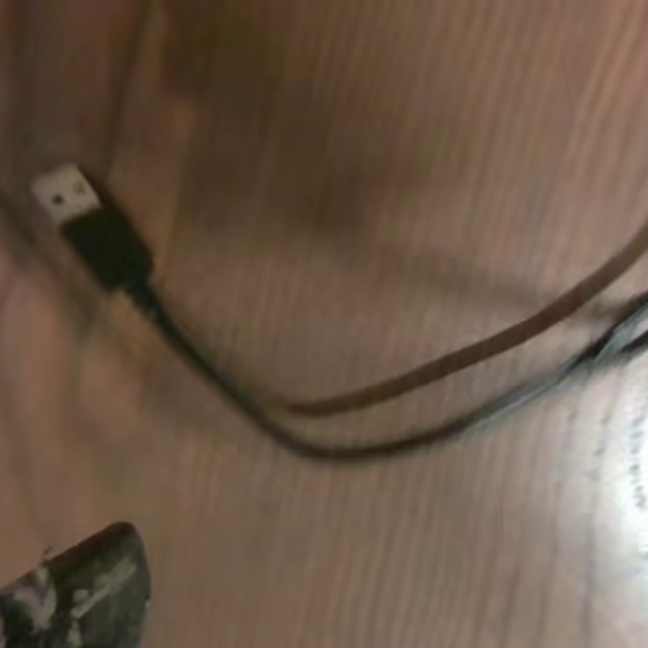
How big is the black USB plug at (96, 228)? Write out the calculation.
Physical size ≈ 3.9 cm
Endpoints: (53, 171), (139, 285)
Size in the image = √((139 - 53)² + (285 - 171)²) = 143 px
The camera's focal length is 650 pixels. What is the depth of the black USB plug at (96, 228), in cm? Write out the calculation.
Depth = focal length · physical size / size in the image = 650 · 3.9 / 143 = 17.7 cm
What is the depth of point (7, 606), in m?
0.072
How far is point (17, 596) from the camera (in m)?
0.073
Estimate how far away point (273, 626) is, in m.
0.219
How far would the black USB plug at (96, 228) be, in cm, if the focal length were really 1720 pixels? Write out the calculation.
Depth = focal length · physical size / size in the image = 1720 · 3.9 / 143 = 46.9 cm
